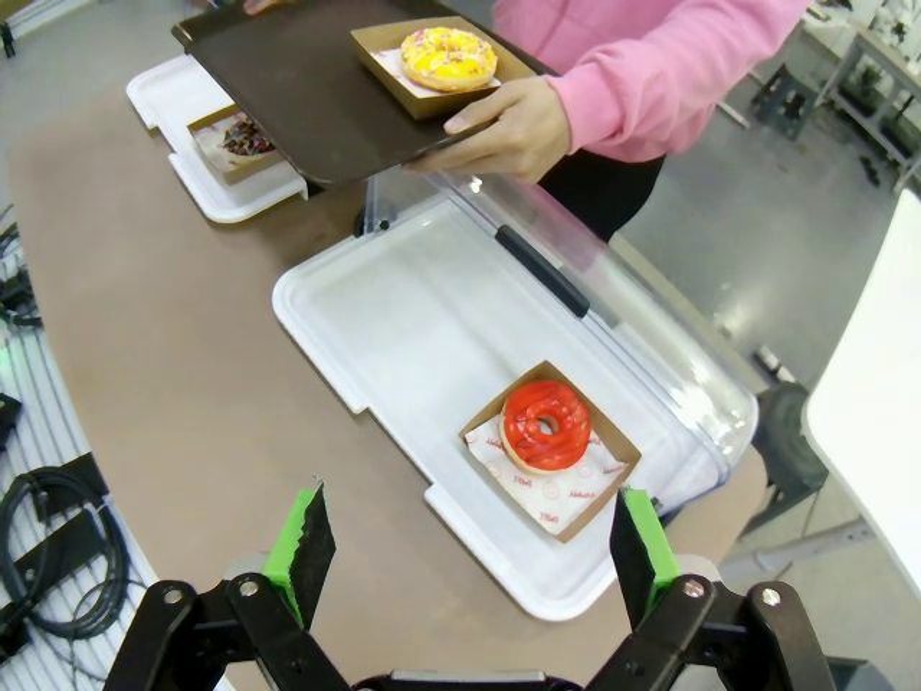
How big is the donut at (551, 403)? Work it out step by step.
True size ≈ 9.0 cm
Edge pixels: (537, 382), (552, 472)
Apparent size = √((552 − 537)² + (472 − 382)²) = 91 px
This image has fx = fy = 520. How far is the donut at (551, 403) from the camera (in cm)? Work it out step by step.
Depth = focal length × true size / apparent size = 520 × 9.0 / 91 = 51.4 cm
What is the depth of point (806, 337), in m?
1.939
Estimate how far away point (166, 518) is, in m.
0.426
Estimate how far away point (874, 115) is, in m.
3.031
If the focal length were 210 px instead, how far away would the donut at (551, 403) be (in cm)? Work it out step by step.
Depth = focal length × true size / apparent size = 210 × 9.0 / 91 = 20.8 cm
